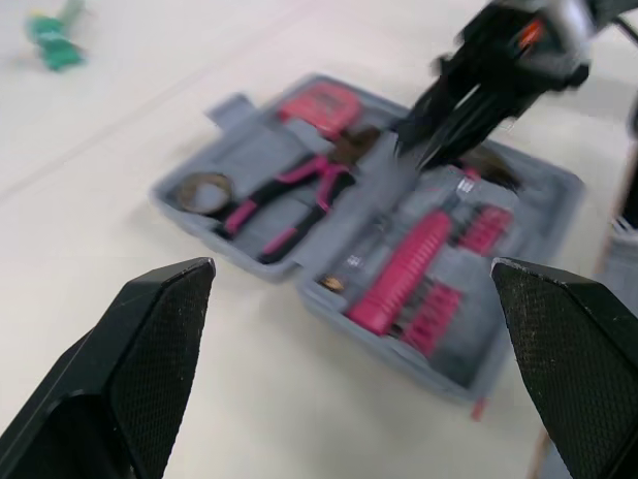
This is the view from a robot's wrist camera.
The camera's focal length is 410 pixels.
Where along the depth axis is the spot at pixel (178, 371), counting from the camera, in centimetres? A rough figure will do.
8 centimetres
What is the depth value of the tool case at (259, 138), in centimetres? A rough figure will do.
33 centimetres
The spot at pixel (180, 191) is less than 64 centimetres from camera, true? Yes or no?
yes
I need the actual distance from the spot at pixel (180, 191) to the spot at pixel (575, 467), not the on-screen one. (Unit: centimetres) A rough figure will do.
28 centimetres
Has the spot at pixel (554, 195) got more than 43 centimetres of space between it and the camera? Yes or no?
no
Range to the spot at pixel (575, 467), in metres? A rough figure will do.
0.07 metres
